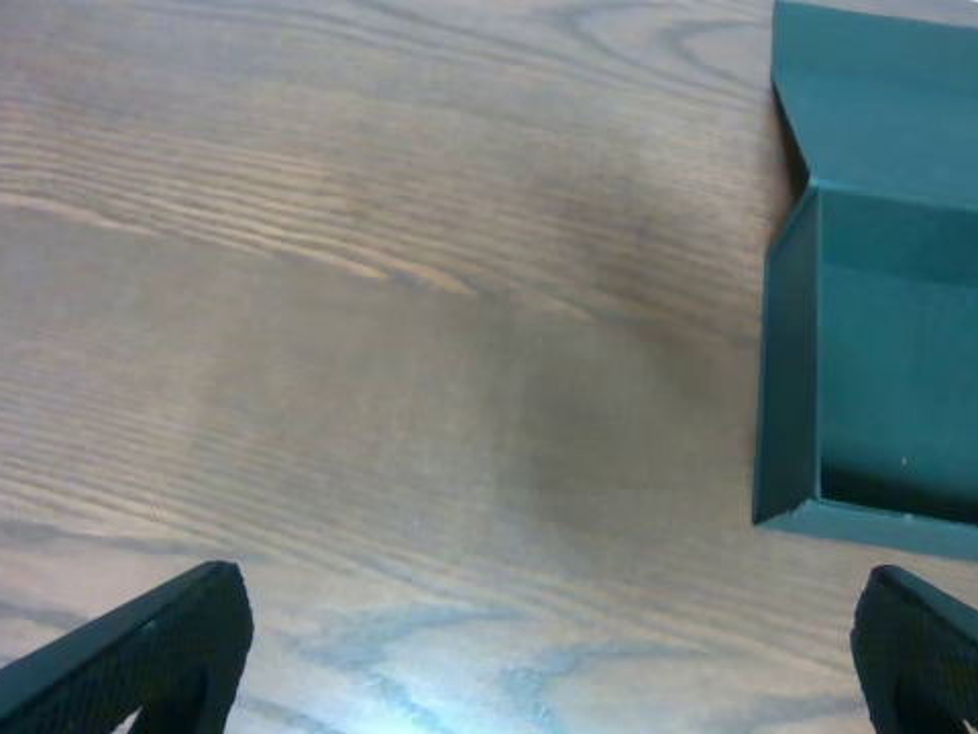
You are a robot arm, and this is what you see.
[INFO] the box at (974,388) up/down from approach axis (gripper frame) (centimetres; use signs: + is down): 12
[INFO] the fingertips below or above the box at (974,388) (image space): below
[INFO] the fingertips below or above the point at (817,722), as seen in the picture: above
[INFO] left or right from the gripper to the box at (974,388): right
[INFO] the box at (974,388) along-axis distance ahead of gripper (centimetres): 30
